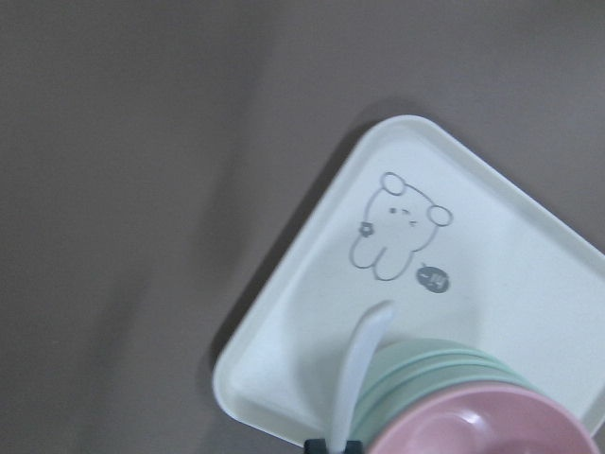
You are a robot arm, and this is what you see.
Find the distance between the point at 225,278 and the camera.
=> Roughly 26.8 centimetres.
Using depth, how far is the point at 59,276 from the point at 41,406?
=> Roughly 7.5 centimetres.
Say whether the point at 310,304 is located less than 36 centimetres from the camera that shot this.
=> Yes.
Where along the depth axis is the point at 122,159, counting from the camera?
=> Roughly 24.6 centimetres.
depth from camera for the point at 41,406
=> Roughly 24.6 centimetres.
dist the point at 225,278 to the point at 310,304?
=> Roughly 5.8 centimetres.
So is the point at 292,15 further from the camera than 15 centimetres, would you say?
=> Yes.
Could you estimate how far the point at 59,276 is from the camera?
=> Roughly 24.3 centimetres.
